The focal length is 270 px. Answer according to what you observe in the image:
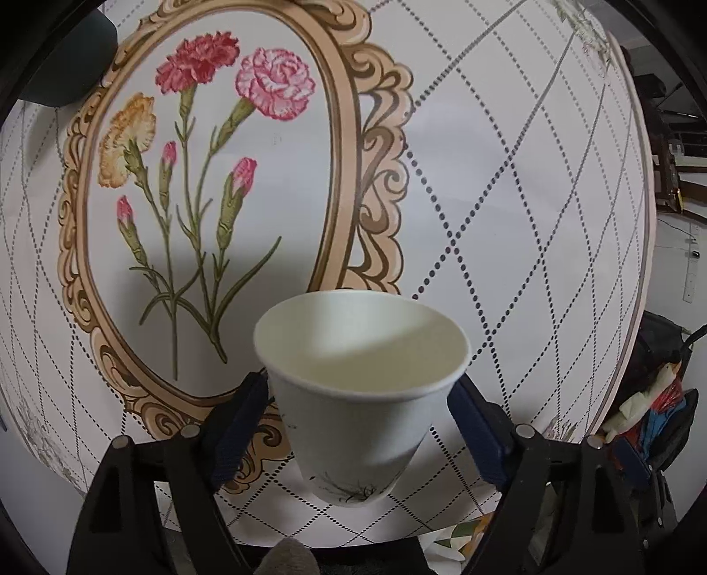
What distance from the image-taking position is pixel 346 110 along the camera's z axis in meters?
0.093

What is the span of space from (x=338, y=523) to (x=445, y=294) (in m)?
0.189

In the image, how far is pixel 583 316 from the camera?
14.6cm

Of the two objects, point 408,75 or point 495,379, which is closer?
point 408,75

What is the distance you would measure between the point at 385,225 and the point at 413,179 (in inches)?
0.96

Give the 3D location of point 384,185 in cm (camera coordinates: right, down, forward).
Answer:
(1.1, -4.6, 10.4)

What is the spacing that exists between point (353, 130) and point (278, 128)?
0.031 metres

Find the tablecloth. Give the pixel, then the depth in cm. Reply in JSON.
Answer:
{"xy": [507, 186], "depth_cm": 11.3}

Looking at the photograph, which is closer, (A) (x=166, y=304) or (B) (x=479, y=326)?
(A) (x=166, y=304)

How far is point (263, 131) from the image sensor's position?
9.0 cm

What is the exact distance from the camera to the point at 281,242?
0.336ft

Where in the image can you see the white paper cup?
(360, 398)

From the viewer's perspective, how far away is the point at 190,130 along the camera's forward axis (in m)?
0.083

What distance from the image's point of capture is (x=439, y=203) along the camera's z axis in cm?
10.9

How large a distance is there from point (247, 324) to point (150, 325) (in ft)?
0.167

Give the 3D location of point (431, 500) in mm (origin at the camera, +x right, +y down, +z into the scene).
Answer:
(61, 162, 167)

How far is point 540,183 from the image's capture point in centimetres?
11.6

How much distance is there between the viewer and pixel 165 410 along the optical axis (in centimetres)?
11.0
